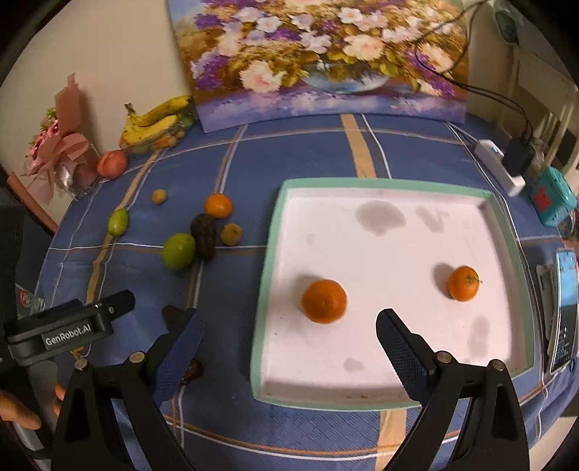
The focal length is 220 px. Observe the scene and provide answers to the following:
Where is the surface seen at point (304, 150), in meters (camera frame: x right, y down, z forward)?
(0.024, -0.151, 0.318)

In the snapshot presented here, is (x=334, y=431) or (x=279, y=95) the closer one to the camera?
(x=334, y=431)

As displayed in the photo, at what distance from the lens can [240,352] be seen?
0.19 metres

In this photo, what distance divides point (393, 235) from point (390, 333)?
0.544 feet

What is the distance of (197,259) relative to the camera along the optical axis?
255 millimetres

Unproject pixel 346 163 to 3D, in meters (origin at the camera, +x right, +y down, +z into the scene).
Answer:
(0.080, -0.119, 0.287)

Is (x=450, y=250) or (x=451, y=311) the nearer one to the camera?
(x=451, y=311)

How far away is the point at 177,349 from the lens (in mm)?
74

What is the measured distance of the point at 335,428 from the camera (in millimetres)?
144

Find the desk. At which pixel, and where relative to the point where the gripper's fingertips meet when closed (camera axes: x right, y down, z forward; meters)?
(247, 175), offset (-0.061, -0.144, 0.182)

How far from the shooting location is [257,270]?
0.772 feet

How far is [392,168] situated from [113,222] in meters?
0.45

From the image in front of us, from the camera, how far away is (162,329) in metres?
0.21

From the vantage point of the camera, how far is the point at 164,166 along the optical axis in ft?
1.25

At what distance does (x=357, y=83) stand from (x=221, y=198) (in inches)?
13.10

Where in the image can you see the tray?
(505, 232)

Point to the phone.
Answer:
[565, 315]

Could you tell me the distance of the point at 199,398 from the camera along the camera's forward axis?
0.565 ft

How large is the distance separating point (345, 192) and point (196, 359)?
249mm
